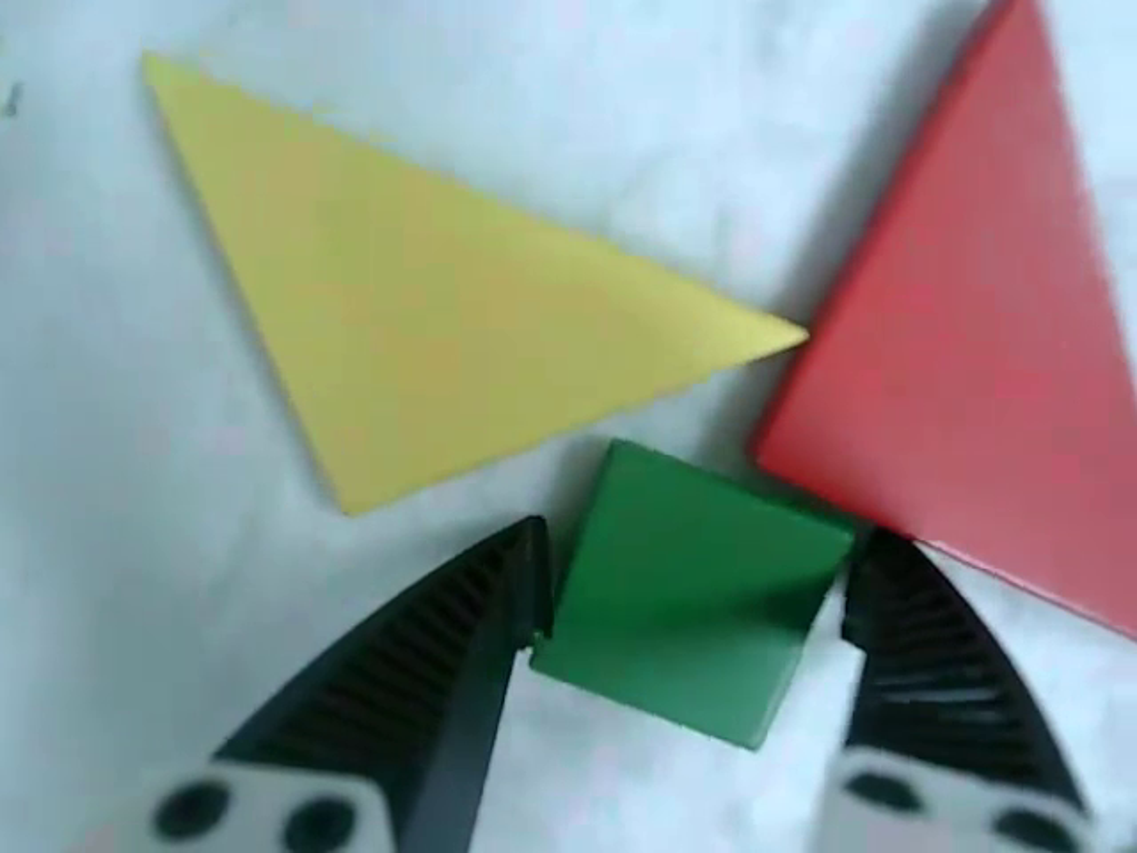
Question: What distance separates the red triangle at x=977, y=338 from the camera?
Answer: 0.114 metres

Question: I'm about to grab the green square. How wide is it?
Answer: 0.035 metres

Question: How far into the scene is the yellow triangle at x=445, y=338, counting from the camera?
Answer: 0.122 metres

